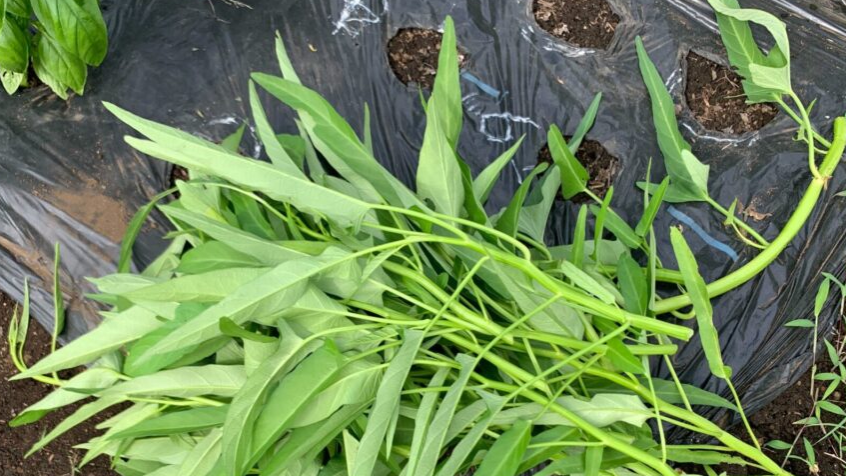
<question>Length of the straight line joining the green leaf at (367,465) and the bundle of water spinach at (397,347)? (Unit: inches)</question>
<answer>My estimate is 3.2 inches.</answer>
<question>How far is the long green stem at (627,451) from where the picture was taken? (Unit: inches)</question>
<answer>27.4 inches, roughly.</answer>
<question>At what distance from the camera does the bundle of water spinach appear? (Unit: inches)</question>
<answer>Somewhere near 26.9 inches.</answer>
